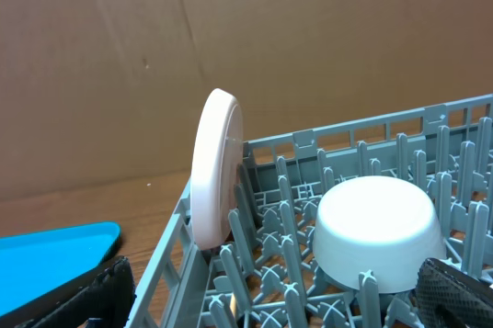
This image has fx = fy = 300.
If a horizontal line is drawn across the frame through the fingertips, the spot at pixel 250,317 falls below it.
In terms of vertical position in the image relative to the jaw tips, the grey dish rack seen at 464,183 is further up.
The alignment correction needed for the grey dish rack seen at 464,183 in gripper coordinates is 22.9cm to the right and 10.0cm down.
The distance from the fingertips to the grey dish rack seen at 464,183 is 35.3cm.
